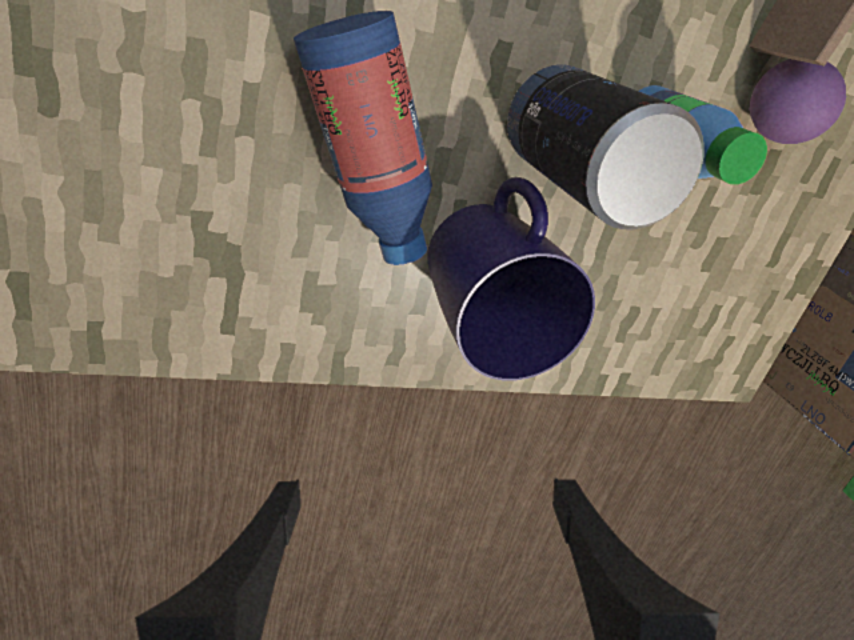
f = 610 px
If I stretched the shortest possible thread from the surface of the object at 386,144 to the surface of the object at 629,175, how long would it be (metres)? 0.062
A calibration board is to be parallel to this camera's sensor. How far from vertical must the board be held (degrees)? 55
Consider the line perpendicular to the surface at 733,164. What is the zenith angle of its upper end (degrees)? 0
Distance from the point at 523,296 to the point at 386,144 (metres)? 0.165
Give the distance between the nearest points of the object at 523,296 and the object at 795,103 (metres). 0.170
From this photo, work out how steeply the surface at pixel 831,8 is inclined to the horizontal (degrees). 90
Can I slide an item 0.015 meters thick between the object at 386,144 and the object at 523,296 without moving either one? No
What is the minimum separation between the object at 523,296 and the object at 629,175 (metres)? 0.009
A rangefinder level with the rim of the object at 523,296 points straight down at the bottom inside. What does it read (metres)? 0.096
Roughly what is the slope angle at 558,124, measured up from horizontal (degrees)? 90
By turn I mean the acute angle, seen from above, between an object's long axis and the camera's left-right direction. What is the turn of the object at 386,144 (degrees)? 77
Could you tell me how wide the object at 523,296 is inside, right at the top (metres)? 0.086
